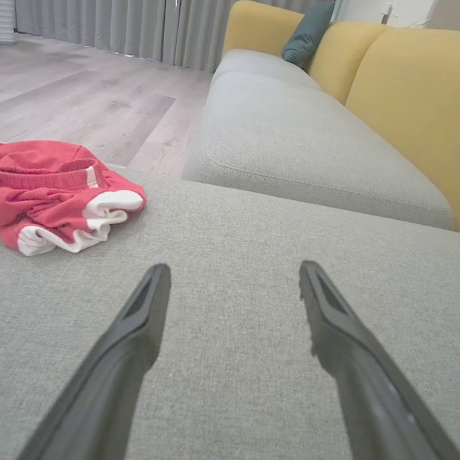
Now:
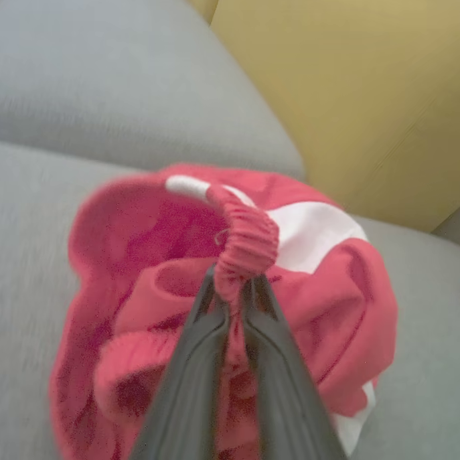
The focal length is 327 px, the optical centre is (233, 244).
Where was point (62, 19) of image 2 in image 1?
[253, 117]
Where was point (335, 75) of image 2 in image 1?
out of view
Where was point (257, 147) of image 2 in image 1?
[406, 192]
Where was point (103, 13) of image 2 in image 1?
[275, 109]
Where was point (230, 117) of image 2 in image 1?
[381, 171]
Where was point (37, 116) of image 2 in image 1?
[252, 177]
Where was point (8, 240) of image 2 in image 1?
[283, 229]
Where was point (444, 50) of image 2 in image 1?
out of view
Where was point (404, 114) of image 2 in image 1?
out of view
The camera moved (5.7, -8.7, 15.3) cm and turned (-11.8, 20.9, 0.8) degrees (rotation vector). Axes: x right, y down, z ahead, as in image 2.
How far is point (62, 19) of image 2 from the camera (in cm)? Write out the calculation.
Same point in image 1: (253, 117)
Lens distortion: too large to triangulate
Depth ≈ 53.5 cm
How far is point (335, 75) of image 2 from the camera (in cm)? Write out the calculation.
Same point in image 1: out of view, so can't triangulate
Depth ≈ 63.0 cm
